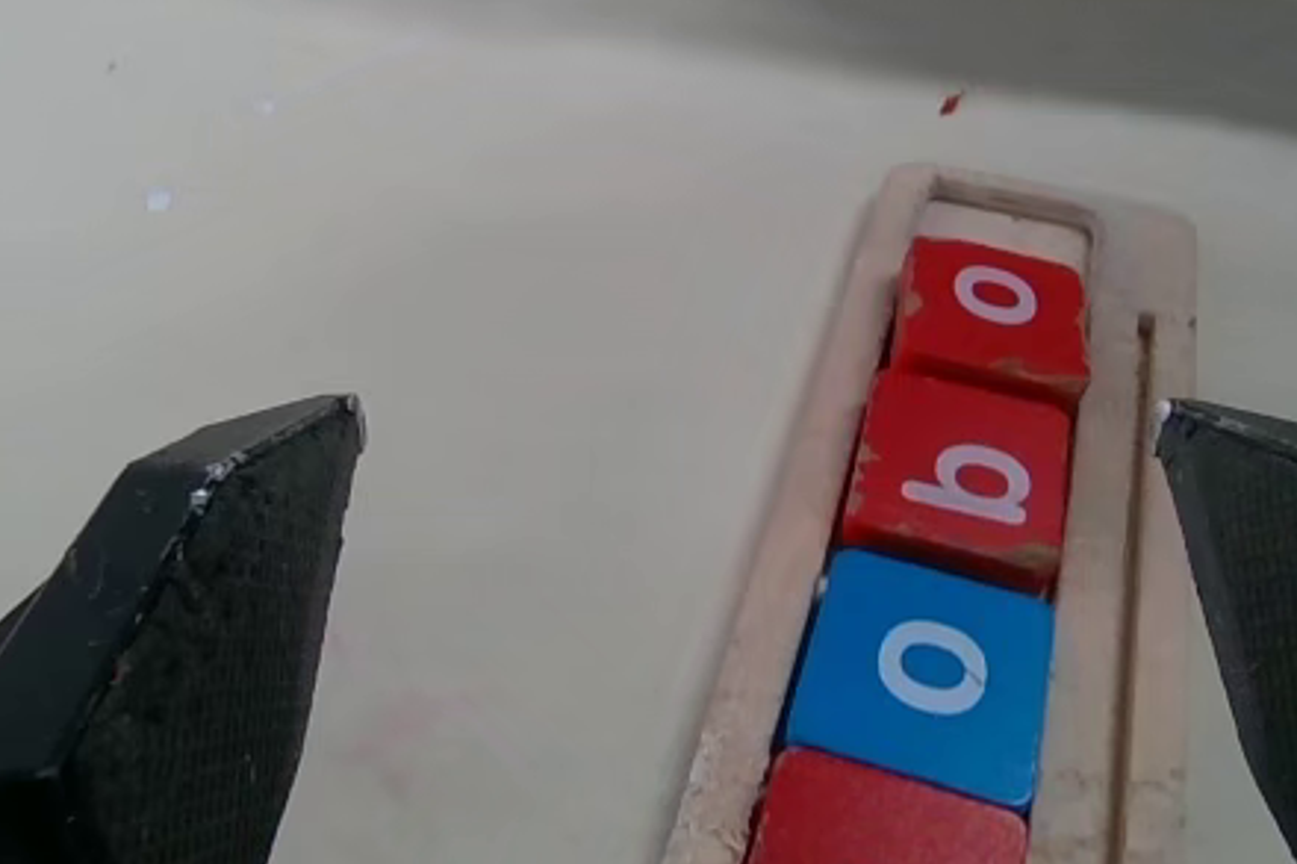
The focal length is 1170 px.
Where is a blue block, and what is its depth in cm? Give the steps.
Position in the image: (927, 662)
Opposite edges: (811, 643), (1043, 709)
Size in the image = sqrt((1043 - 811)^2 + (709 - 643)^2) = 241 px
Real size ≈ 3.0 cm
Distance from the camera = focal length * real size / size in the image = 1170 * 3.0 / 241 = 14.6 cm
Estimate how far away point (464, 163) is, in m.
0.250
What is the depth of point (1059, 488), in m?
0.173
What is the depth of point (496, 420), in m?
0.199
